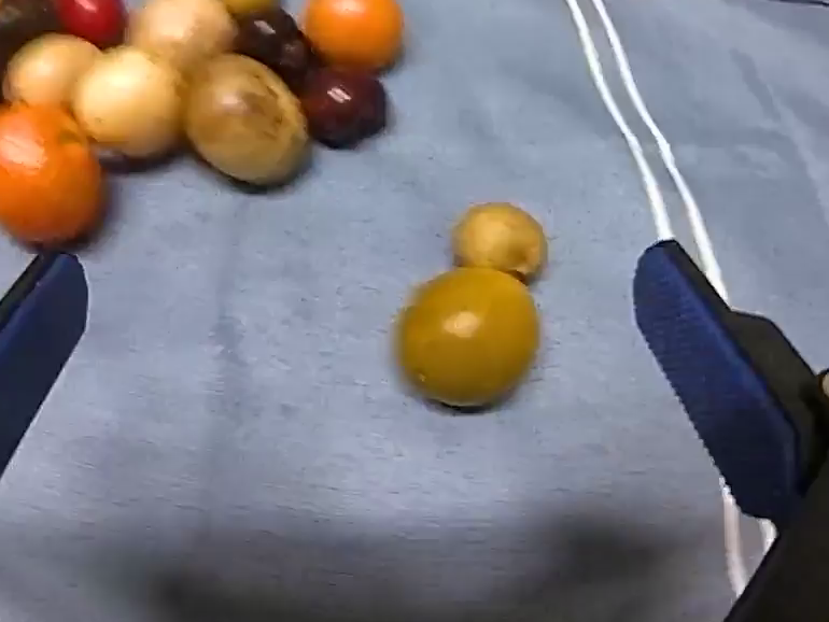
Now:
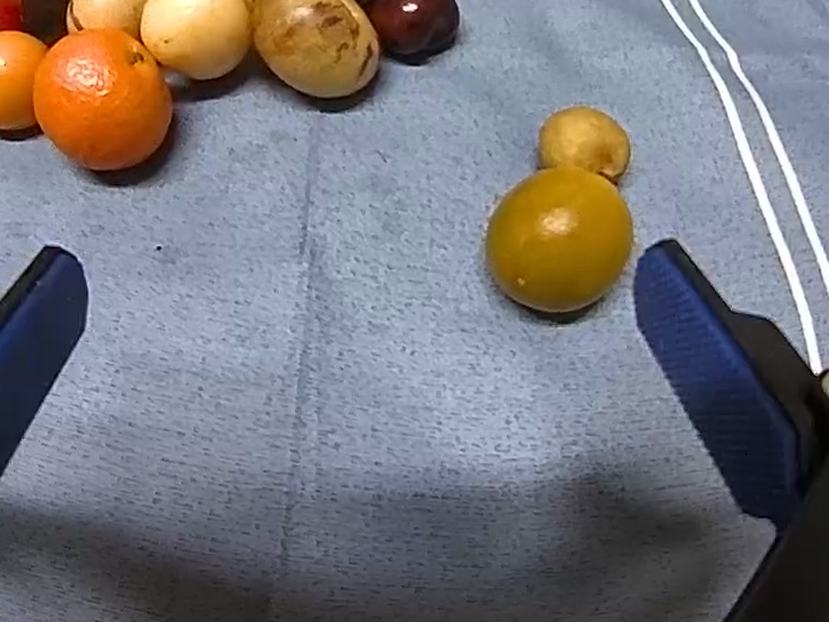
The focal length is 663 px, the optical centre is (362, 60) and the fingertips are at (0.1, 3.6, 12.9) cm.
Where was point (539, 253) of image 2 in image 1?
[442, 353]
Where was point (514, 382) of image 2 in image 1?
[415, 468]
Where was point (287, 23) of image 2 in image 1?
[214, 110]
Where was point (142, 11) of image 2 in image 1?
[77, 87]
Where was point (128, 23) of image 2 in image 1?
[63, 98]
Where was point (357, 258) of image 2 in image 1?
[271, 342]
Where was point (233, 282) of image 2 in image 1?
[152, 359]
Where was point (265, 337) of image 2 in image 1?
[179, 413]
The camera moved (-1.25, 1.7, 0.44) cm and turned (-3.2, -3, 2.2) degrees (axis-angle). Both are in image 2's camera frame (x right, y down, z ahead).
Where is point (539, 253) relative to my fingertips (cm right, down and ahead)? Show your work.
Match in image 1: (442, 353)
Lens distortion: too large to triangulate
Depth ≈ 15.3 cm
Right of the camera ≈ 4.3 cm
Down from the camera ≈ 4.7 cm
Offset = (right, down, depth) - fingertips = (4.3, 4.7, 15.3) - (0.1, 3.6, 12.9) = (4.2, 1.1, 2.4) cm
Between the fingers? no
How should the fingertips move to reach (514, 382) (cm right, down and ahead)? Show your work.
Match in image 1: (415, 468)
Lens distortion: too large to triangulate
Depth ≈ 15.4 cm
Right of the camera ≈ 3.9 cm
Down from the camera ≈ 8.4 cm
Offset = (right, down, depth) - fingertips = (3.9, 8.4, 15.4) - (0.1, 3.6, 12.9) = (3.8, 4.8, 2.5) cm
Between the fingers? no
